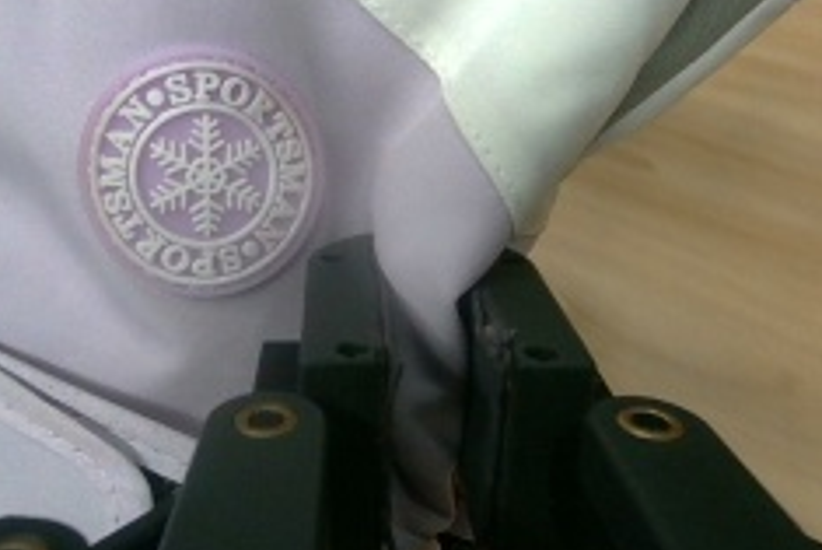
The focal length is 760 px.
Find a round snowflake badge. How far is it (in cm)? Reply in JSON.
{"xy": [201, 162], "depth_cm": 9.3}
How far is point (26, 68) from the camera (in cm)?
9.1
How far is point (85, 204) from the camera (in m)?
0.10
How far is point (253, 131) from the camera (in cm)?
9.3
